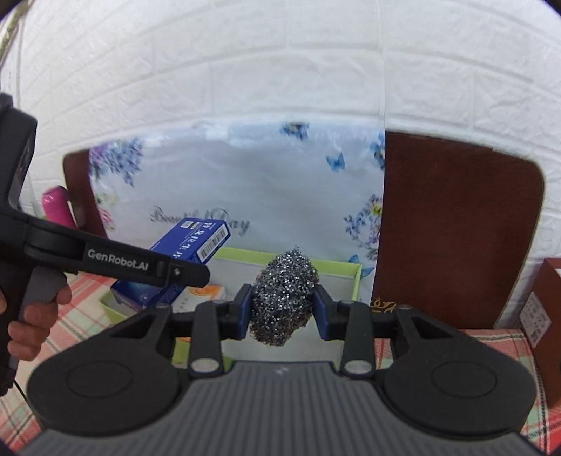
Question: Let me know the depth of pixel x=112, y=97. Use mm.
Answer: Measured from the camera, pixel x=112, y=97 is 328 mm away.

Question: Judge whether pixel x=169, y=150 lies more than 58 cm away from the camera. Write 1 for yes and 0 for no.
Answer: 0

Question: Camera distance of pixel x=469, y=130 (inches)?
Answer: Pixel x=469, y=130 lies at roughly 8.3 in from the camera.

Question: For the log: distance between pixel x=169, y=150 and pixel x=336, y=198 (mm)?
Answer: Measured in 3D, the distance from pixel x=169, y=150 to pixel x=336, y=198 is 220 mm.

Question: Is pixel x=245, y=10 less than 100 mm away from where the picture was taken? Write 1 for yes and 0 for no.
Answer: 0

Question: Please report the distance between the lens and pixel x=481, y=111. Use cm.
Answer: Pixel x=481, y=111 has a depth from the camera of 19.7 cm.

